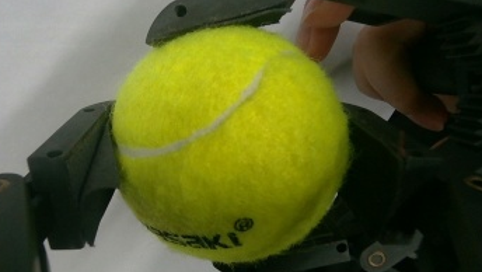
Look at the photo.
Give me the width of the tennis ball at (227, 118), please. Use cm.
The real-world width of the tennis ball at (227, 118) is close to 6.5 cm.
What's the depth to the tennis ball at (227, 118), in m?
From where the picture was taken, the tennis ball at (227, 118) is about 0.072 m away.
